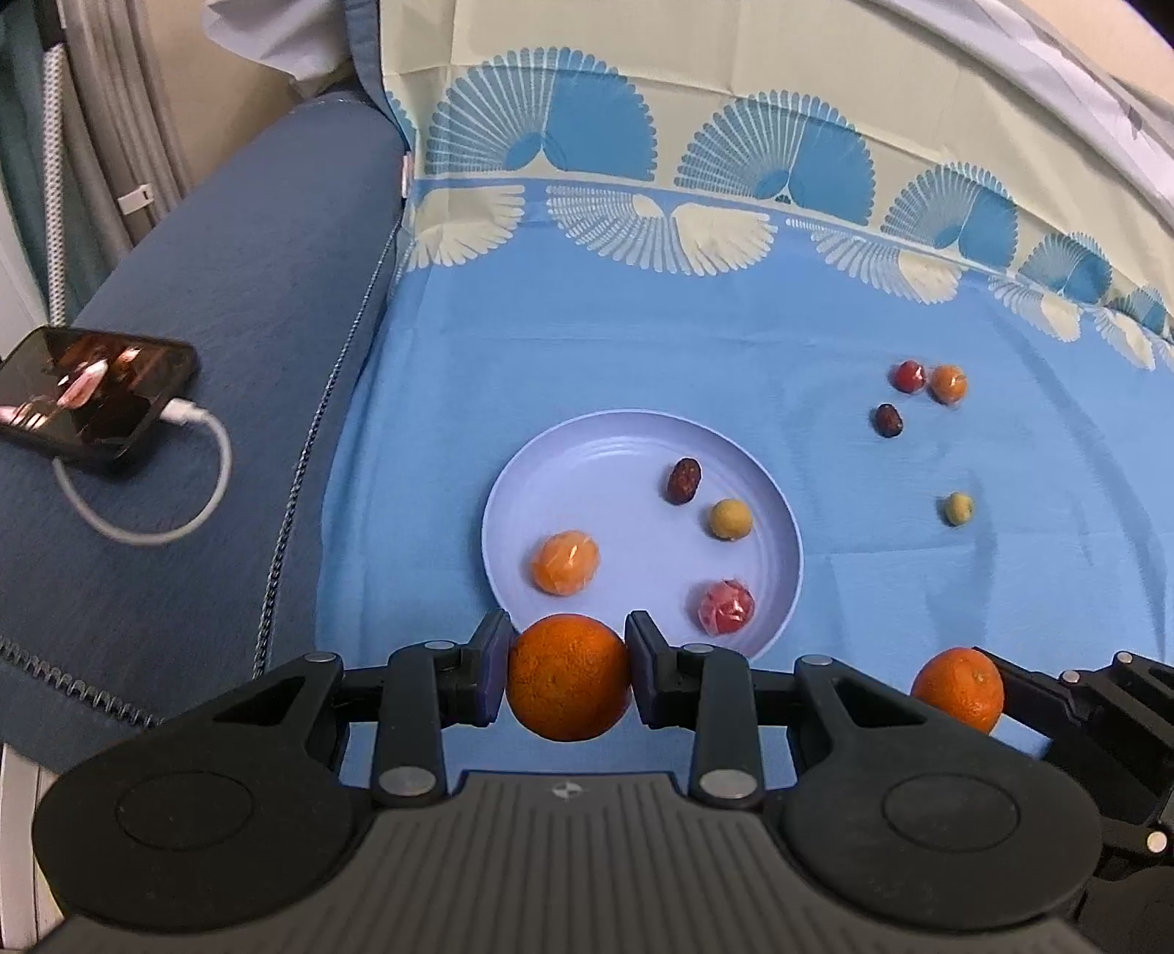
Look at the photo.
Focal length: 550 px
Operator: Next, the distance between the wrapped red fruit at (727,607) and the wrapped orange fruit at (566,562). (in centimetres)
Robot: Around 9.5cm.
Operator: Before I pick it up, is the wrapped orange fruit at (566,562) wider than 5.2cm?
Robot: No.
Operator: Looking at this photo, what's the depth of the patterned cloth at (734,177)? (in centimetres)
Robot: Around 56.0cm.
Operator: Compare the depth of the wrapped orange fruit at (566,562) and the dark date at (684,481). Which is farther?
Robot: The dark date.
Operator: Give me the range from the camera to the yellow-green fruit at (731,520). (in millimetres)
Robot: Around 335mm.
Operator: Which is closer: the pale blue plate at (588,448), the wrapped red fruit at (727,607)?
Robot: The wrapped red fruit.
